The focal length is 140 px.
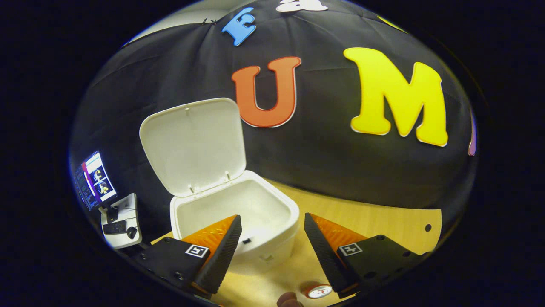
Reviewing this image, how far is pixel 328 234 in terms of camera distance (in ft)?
0.31

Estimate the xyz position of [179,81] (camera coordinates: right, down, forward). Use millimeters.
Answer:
(-446, -410, 434)

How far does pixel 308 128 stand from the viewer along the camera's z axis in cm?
40.3

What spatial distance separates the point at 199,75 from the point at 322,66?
23.18 inches

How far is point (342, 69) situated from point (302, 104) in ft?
0.59

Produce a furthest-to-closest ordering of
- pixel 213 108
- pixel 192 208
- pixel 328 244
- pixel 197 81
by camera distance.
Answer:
pixel 197 81, pixel 192 208, pixel 213 108, pixel 328 244

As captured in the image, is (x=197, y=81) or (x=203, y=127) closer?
(x=203, y=127)

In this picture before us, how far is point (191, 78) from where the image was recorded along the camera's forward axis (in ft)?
1.58

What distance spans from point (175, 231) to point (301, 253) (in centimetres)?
33.0

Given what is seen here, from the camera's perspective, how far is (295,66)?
32.8 cm

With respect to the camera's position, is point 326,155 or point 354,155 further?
point 326,155

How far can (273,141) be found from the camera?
502 mm

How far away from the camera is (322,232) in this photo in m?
0.10

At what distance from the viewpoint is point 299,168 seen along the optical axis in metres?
0.49

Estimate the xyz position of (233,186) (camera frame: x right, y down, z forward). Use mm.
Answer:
(-88, 74, 288)

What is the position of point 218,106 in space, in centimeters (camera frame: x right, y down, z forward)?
(-9.8, -10.3, 21.4)

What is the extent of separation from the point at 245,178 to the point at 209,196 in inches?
3.68

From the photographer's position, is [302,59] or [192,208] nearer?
[192,208]

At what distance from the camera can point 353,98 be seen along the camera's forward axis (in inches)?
11.12

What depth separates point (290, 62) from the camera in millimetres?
326

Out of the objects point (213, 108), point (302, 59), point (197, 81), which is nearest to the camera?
point (213, 108)

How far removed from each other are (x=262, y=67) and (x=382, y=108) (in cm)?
40.9

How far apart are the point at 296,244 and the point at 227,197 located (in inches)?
10.34
